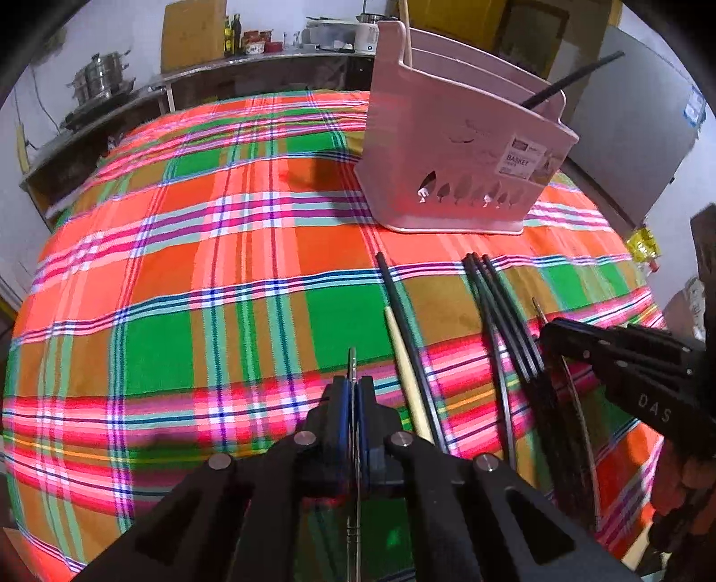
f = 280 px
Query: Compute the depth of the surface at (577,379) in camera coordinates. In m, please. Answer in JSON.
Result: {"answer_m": 0.141}
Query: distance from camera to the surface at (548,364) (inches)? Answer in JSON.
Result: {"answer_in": 5.7}
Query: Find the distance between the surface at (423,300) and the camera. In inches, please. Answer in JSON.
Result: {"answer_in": 6.2}
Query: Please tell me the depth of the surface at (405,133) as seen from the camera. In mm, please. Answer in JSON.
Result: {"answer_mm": 129}
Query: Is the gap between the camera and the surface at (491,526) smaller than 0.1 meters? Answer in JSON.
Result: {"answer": true}
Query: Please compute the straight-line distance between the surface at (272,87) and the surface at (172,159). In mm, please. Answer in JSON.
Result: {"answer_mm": 1375}
